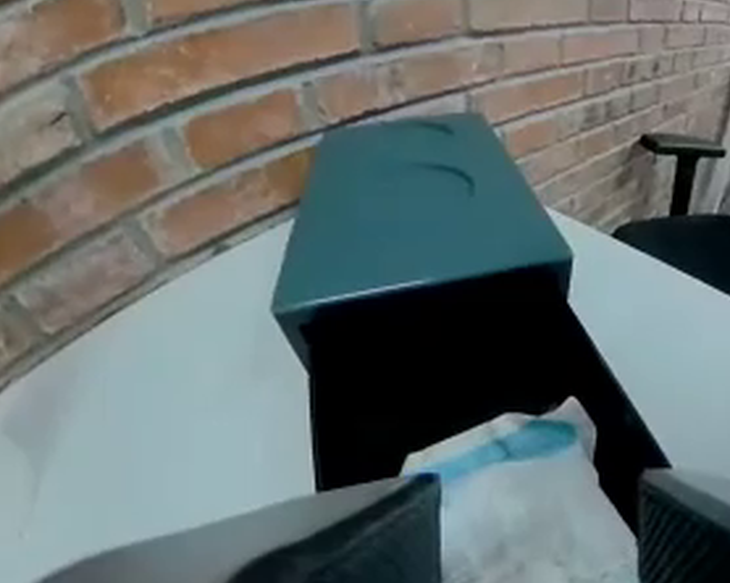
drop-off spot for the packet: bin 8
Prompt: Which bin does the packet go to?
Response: Bin 8

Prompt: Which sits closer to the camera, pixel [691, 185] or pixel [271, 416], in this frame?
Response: The nearer one is pixel [271, 416].

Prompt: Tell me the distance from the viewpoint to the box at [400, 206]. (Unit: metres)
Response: 0.247 m or so.

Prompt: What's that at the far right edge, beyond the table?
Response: It's a black chair with an armrest, only partly in view.

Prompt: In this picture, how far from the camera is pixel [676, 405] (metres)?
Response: Looks like 0.169 m.

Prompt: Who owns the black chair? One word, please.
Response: Unknown

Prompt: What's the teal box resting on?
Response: A white table

